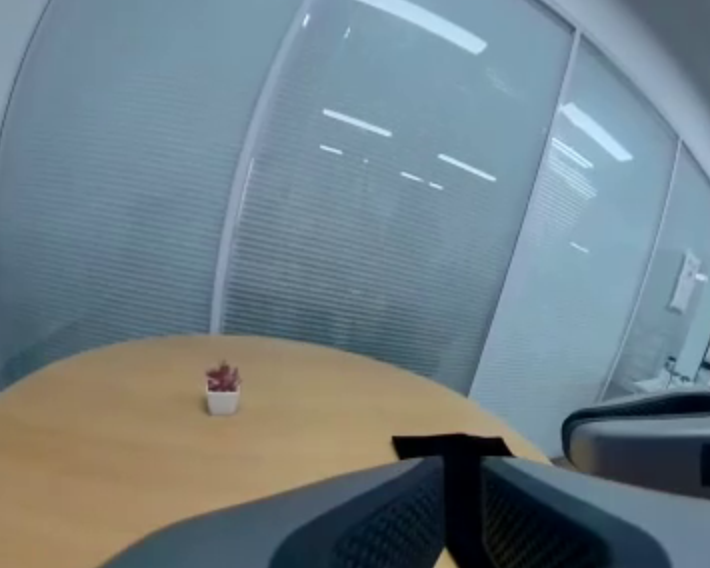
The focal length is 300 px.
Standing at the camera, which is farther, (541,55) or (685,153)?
(685,153)

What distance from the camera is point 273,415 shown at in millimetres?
536

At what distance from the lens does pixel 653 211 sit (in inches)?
51.65

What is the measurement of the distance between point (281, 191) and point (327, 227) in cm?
20.2

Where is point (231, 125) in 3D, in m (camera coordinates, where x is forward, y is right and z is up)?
(1.021, -0.444, 0.533)

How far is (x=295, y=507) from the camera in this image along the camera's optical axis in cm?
6.6

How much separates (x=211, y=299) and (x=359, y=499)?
3.821 ft

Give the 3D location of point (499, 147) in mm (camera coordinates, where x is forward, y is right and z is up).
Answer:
(1150, 578, 611)

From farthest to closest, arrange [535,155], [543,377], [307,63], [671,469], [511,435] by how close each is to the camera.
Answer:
[543,377] → [535,155] → [307,63] → [511,435] → [671,469]

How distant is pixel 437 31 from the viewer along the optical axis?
3.384 ft

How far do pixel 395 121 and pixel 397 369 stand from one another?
893 millimetres

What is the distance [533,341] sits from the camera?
1344 mm

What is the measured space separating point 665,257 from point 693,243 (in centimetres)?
49.6

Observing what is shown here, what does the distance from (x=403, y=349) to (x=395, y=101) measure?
98.8 centimetres

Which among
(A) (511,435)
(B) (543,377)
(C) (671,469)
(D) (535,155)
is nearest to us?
(C) (671,469)

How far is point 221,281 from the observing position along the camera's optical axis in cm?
110.2

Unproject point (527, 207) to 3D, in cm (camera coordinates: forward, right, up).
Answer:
(121.3, 75.8, 37.5)

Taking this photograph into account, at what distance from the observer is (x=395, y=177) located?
113.0 cm

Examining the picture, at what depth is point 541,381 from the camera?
140.7 centimetres

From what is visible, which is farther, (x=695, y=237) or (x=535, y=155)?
(x=695, y=237)

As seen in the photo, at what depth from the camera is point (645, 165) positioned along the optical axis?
4.086 feet

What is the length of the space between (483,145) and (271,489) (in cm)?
132.1

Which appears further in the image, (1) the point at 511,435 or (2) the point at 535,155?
(2) the point at 535,155
